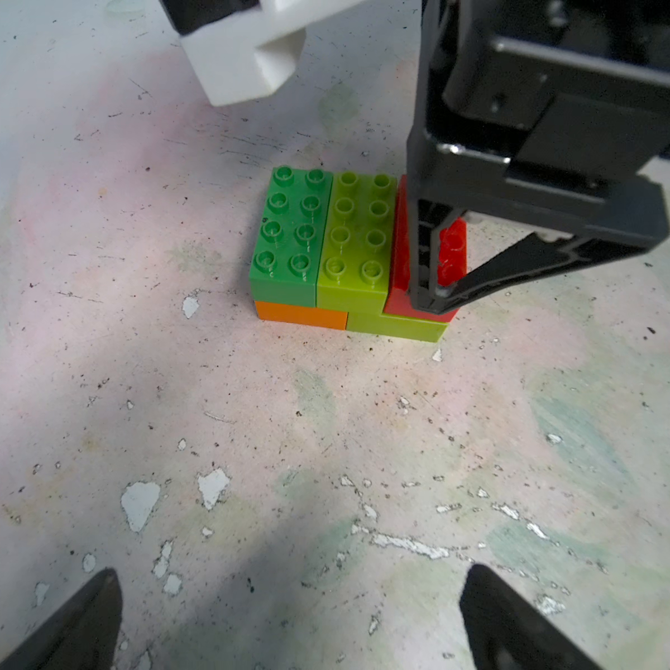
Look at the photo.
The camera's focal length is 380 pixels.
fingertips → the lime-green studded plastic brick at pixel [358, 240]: 5.0 inches.
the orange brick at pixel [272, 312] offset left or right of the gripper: Left 0.4 inches.
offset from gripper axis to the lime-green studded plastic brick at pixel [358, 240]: Right 1.2 inches and up 2.2 inches.
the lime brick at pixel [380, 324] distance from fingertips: 4.7 inches.
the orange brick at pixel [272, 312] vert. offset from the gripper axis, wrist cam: Up 0.8 inches.
